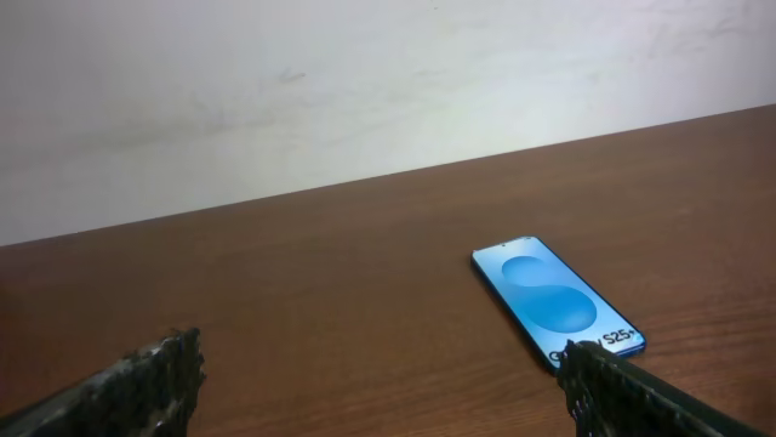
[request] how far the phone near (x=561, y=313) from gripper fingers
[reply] about 0.267 meters
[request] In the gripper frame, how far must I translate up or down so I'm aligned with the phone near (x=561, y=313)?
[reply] down by 0.136 meters
